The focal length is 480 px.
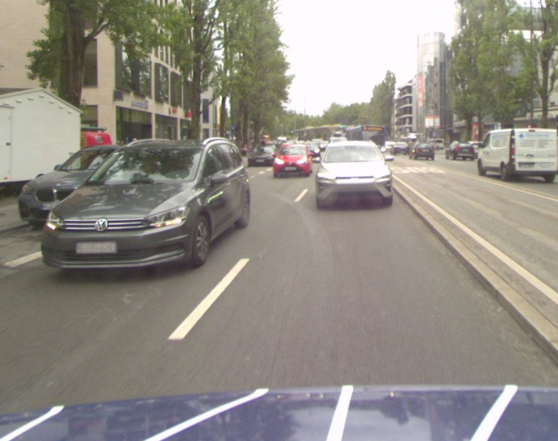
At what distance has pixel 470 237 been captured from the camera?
7360 mm

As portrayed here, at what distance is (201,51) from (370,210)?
2359 centimetres

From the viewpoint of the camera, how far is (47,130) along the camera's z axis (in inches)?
601

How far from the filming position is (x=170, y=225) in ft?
19.9

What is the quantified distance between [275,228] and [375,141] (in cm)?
3916

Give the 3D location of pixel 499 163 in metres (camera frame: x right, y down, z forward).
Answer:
(8.42, -2.10, 17.18)

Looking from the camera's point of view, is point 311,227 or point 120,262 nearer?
point 120,262

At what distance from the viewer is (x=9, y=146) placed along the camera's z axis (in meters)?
13.9

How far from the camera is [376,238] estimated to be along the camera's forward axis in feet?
26.7

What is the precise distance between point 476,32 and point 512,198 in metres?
51.2

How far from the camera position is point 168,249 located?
579 cm

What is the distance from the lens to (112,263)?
18.6 ft

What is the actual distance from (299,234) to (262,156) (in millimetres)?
23158

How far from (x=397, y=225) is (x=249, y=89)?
39.7m

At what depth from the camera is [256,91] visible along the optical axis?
46474 mm

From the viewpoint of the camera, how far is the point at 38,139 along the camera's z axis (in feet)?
48.9

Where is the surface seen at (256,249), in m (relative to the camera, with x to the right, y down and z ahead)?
(-0.27, 0.42, 7.90)

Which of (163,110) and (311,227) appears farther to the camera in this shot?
(163,110)

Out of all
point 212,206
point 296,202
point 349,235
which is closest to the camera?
point 212,206

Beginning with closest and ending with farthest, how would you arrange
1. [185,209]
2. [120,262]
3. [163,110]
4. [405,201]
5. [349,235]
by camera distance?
[120,262], [185,209], [349,235], [405,201], [163,110]

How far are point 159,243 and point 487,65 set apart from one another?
168 feet

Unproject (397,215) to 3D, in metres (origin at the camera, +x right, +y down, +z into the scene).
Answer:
(2.65, -0.12, 10.40)
